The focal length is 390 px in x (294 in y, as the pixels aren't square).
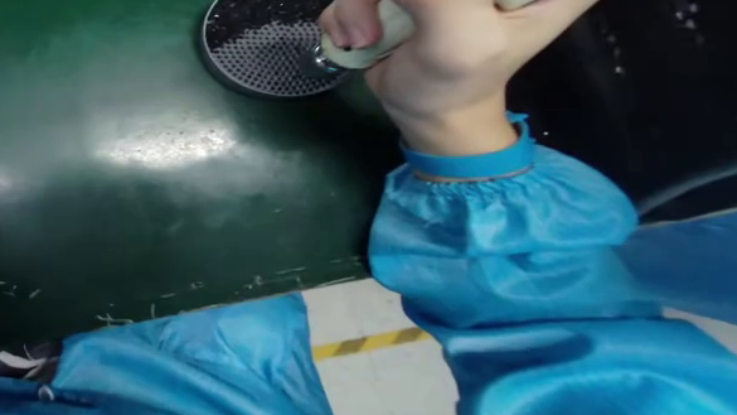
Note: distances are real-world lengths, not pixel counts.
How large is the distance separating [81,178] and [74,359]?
245 millimetres

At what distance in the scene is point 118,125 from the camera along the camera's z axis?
9.09 inches

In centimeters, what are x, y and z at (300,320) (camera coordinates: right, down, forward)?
(-6.7, 16.3, 49.4)

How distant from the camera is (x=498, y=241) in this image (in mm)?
275

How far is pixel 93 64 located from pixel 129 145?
0.083 metres

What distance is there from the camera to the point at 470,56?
0.174 m

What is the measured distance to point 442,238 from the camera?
0.302 meters

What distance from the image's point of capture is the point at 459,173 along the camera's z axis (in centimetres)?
27.4

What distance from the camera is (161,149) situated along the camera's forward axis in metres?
0.250

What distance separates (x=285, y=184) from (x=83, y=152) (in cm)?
14.7

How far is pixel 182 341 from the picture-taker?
39.0cm

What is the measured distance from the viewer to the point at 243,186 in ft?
0.930

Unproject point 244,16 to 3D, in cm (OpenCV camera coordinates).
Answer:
(-6.6, -17.2, 26.1)

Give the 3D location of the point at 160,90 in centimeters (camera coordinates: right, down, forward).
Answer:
(-12.2, -10.3, 24.5)

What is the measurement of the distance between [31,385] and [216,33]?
42.6 centimetres

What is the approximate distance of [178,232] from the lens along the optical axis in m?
0.263
